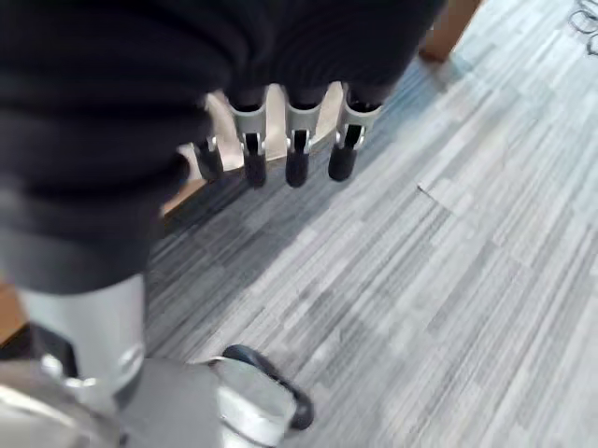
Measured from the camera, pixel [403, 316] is 606 mm away.
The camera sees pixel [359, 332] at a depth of 589 mm.
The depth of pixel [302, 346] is 570 mm.
